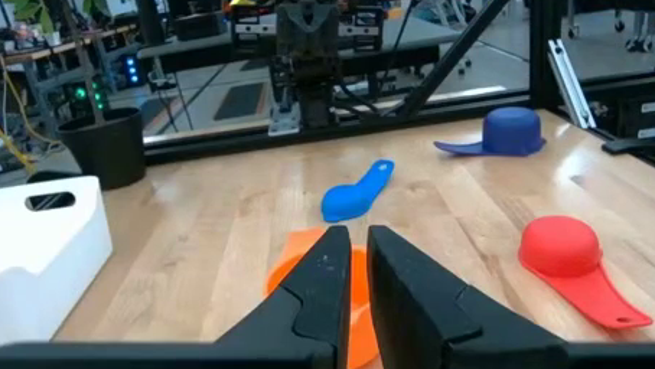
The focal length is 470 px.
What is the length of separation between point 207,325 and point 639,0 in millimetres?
881

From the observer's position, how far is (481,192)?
0.51 metres

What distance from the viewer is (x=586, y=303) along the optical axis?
327mm

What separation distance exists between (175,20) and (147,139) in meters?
0.46

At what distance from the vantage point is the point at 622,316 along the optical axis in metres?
0.30

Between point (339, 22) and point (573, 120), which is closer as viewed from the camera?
point (339, 22)

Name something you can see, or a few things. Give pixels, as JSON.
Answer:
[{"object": "orange cup", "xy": [359, 281]}]

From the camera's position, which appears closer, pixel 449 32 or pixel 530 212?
pixel 530 212

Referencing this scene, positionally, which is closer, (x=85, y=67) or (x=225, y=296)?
(x=225, y=296)

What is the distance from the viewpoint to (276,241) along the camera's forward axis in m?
0.48

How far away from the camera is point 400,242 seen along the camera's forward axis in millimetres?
96

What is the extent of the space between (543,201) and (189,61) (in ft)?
3.00

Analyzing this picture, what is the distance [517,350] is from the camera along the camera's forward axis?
4.5cm

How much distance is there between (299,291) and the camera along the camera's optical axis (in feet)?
0.24

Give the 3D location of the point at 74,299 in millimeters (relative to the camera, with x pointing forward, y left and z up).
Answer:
(413, 227, -103)

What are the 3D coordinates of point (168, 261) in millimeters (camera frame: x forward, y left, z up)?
(472, 162, -78)

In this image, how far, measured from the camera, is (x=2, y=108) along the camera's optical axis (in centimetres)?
426.5

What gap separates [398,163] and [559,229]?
0.27 m
